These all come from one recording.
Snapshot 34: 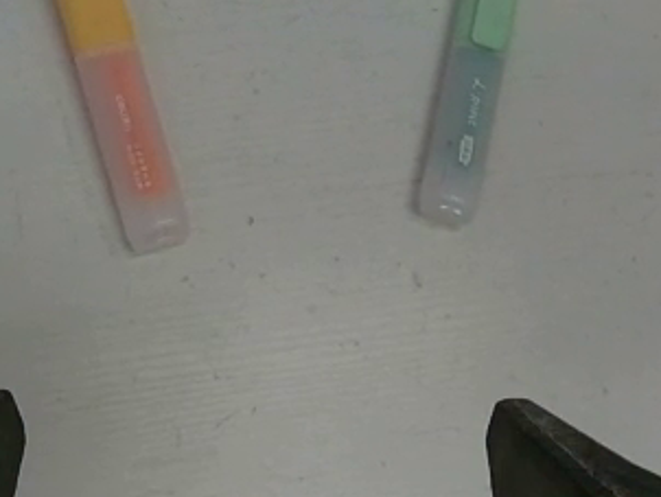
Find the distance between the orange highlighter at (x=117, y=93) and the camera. around 314 millimeters
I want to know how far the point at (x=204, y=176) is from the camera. around 329 millimeters
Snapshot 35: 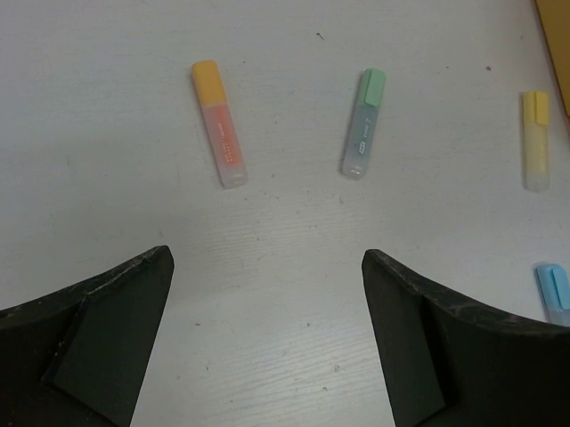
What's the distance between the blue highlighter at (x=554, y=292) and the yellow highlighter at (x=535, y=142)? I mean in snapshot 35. around 162 millimeters
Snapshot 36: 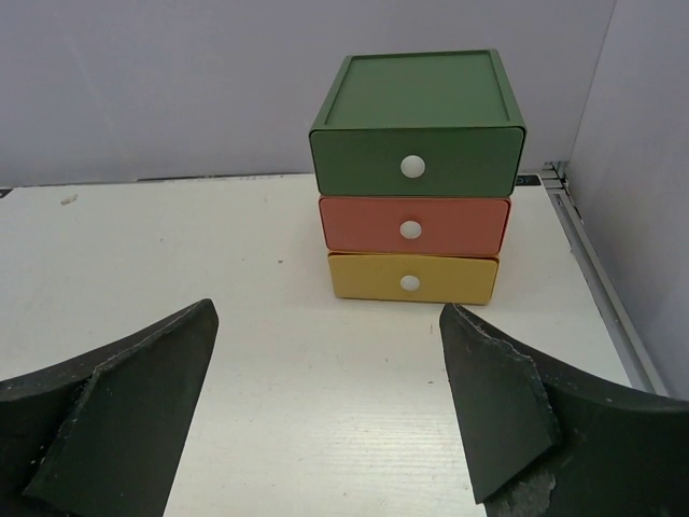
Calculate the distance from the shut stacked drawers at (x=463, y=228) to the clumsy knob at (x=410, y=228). around 51 millimeters
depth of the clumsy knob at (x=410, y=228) around 422 millimeters
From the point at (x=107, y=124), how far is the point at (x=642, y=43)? around 836 millimeters
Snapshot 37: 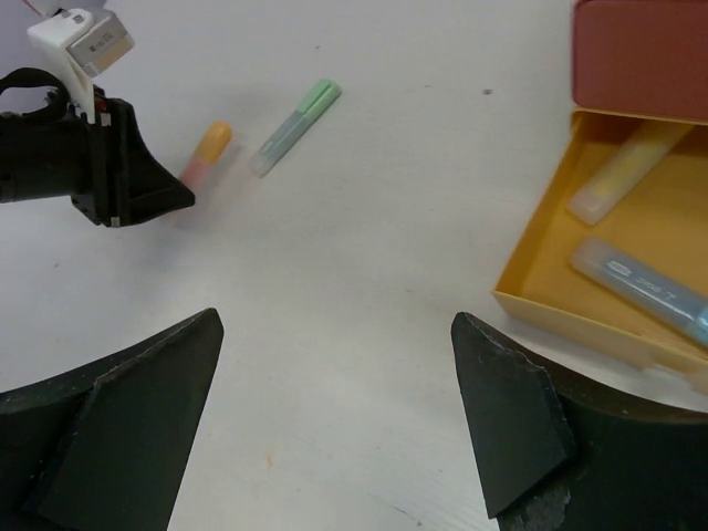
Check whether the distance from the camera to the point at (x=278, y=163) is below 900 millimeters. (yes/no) yes
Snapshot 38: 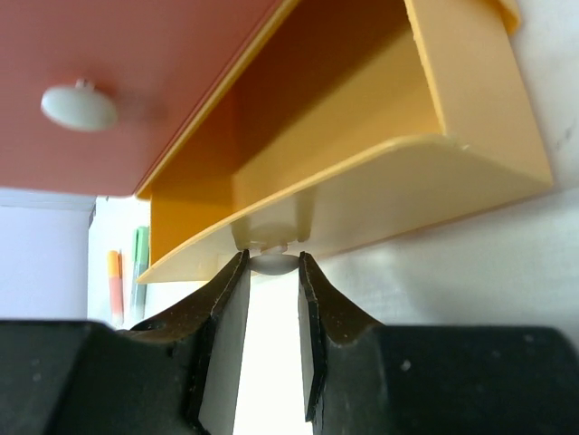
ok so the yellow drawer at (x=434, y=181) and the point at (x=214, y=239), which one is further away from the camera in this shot the point at (x=214, y=239)
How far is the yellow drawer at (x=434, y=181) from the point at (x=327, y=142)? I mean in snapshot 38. around 105 millimeters
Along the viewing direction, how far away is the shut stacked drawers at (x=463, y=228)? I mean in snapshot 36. around 414 millimeters
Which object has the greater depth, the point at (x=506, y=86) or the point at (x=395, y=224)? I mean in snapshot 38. the point at (x=395, y=224)
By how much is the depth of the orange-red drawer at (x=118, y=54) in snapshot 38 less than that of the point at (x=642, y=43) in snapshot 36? 409 millimeters
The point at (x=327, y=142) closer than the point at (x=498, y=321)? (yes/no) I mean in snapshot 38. no
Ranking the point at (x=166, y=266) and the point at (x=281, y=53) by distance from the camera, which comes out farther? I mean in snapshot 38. the point at (x=281, y=53)
